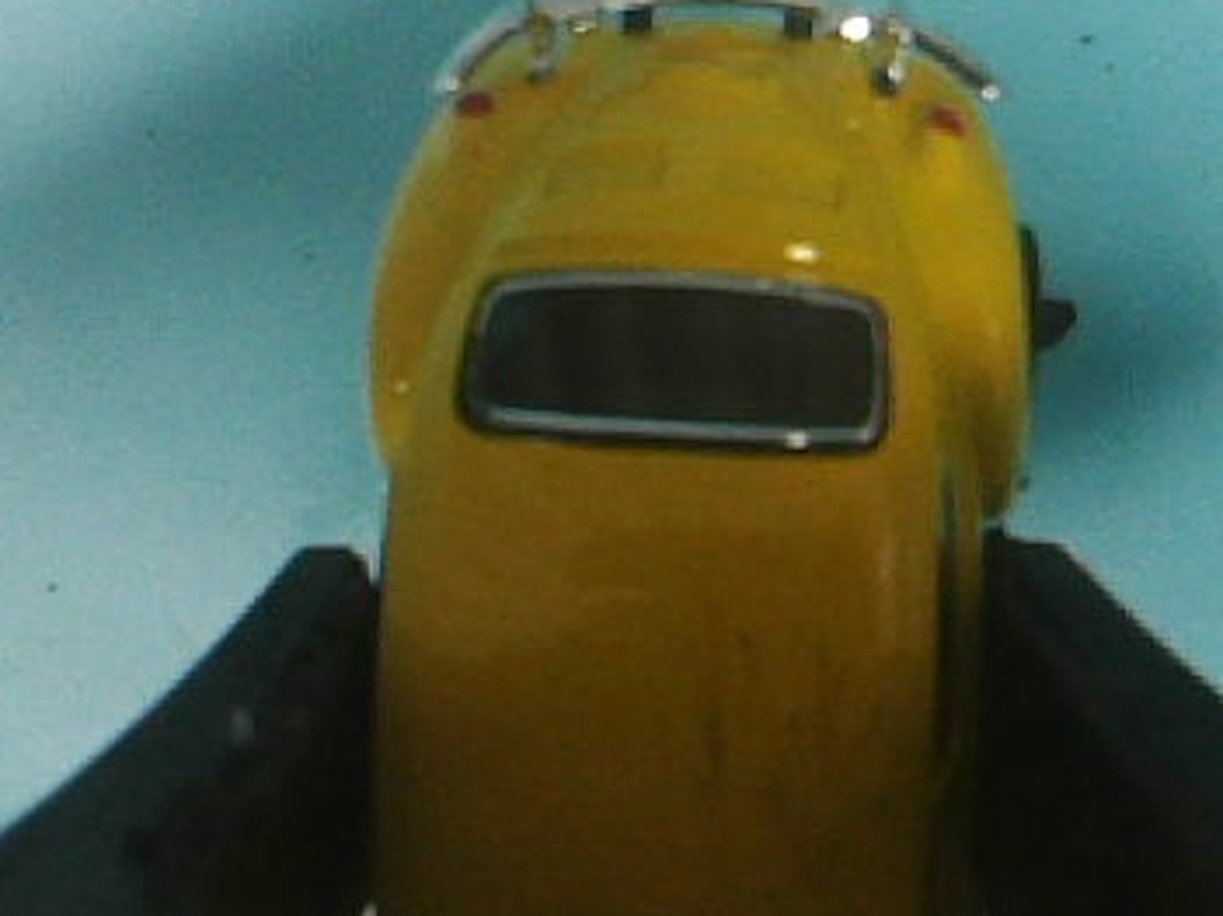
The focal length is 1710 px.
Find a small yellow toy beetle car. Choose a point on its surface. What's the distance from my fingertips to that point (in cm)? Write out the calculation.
Where the fingertips would meet: at (669, 760), depth: about 11.6 cm
Small yellow toy beetle car: at (709, 339), depth: about 10.3 cm
Ahead = object depth - fingertip depth = 10.3 - 11.6 = -1.3 cm
Right of the fingertips: about 0.2 cm
Down from the fingertips: about -2.9 cm
Total distance = sqrt(ahead^2 + right^2 + down^2) = sqrt((-1.3)^2 + 0.2^2 + (-2.9)^2) = 3.2 cm
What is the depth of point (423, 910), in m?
0.096
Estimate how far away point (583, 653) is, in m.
0.097
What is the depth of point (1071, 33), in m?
0.185
